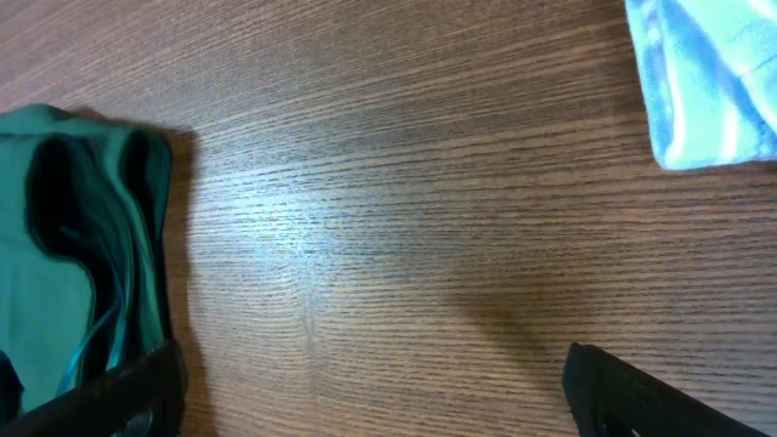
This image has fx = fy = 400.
1. Is the fabric located at (705,47) less than 0.04 m from the gripper's fingertips?
no
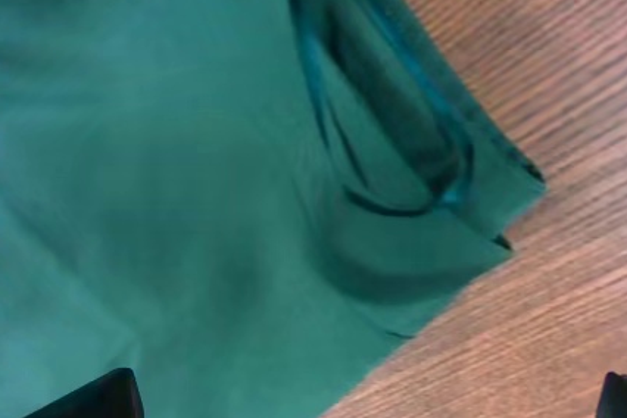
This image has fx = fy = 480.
2. Is the green fabric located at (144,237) less than 0.2 m from the gripper's fingertips?
yes
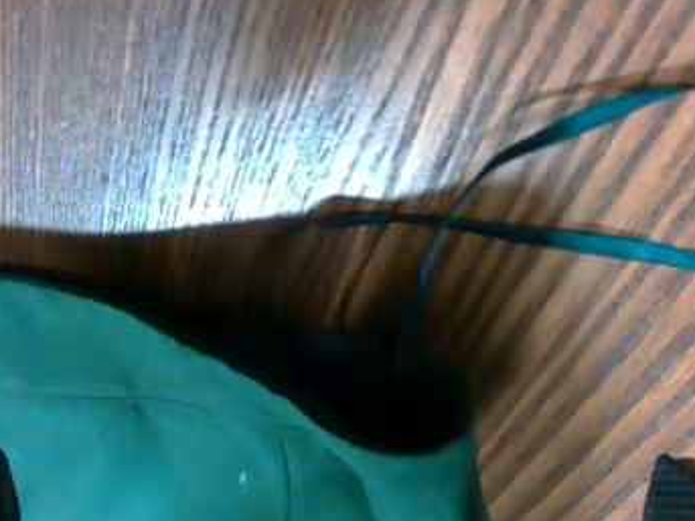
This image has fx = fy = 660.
3. Is the green fabric located at (201,501) less than 0.2 m from the gripper's fingertips?
yes
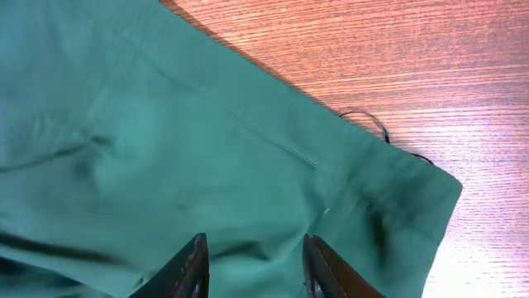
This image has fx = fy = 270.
4. Is the green fabric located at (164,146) less than 0.06 m from the gripper's fingertips?
no
